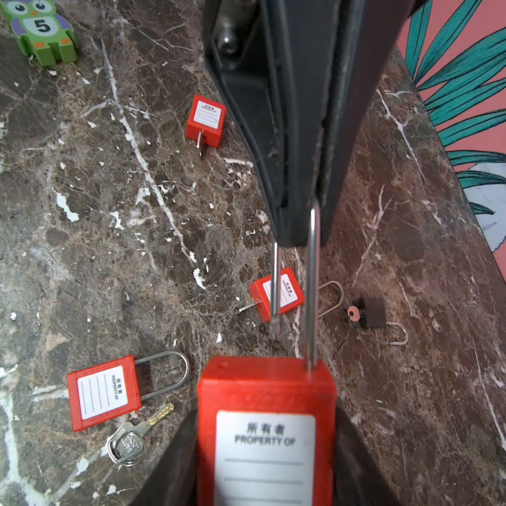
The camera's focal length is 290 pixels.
**The red padlock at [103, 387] would end up on which side, left or right, if the picture were turned through 360°?**
Left.

**Would the red padlock have to move leftward in the picture to reach its centre?**
No.

